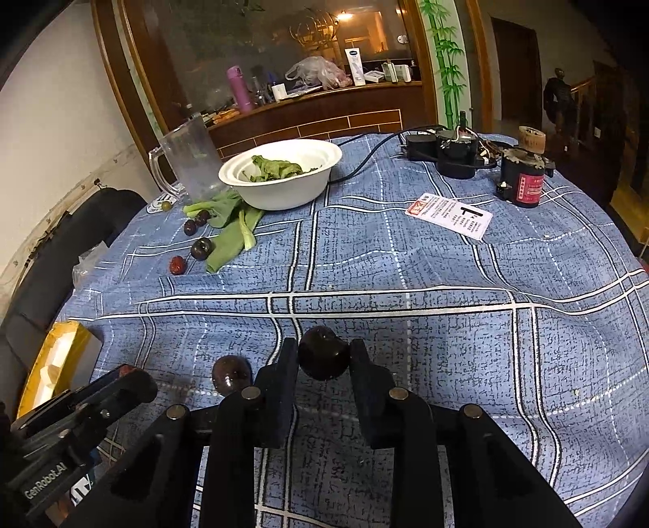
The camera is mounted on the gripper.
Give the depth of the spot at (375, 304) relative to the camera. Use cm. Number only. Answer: 14.4
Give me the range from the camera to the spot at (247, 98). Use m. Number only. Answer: 0.801
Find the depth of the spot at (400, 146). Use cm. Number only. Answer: 35.8
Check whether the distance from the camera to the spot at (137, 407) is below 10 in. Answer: Yes.
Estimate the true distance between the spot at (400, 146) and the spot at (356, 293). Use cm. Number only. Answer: 33.1
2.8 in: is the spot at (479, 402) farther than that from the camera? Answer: Yes.
